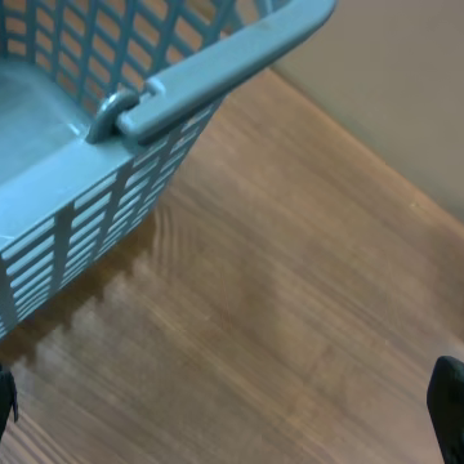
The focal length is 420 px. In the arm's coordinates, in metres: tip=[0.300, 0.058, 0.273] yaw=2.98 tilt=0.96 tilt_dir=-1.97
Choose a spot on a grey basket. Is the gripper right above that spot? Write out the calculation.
Grey basket: at (9, 114)
Going straight down, the gripper lands at: (105, 424)
Gap right in the picture: about -0.126 m
Gap up in the picture: about 0.267 m
Picture right, in the arm's axes = (cos(yaw), sin(yaw)) = (cos(2.98), sin(2.98)) = (-0.987, 0.161)
Picture up, in the arm's axes = (-sin(yaw), cos(yaw)) = (-0.161, -0.987)
Move = gap right * picture right + gap up * picture up = -0.126 * (-0.987, 0.161) + 0.267 * (-0.161, -0.987) = (0.081, -0.284) m
Goal = tip + move = (0.300, 0.058) + (0.081, -0.284) = (0.381, -0.226) m
Distance to move = sqrt(0.081^2 + (-0.284)^2) = 0.295 m
Lined up (within 0.02 m)? 0.295 >= 0.02, so no
